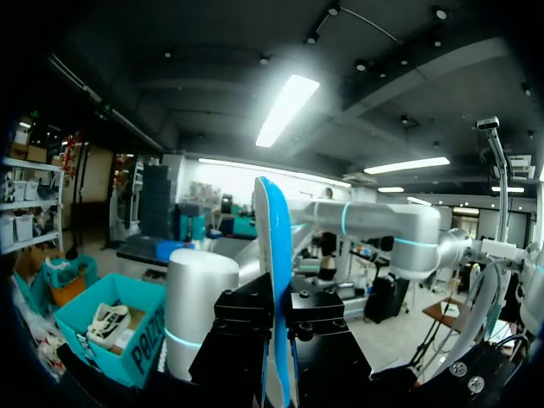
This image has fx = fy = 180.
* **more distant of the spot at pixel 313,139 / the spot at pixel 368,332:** spot at pixel 313,139
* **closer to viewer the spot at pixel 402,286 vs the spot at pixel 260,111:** spot at pixel 402,286
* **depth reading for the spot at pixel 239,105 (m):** 2.96
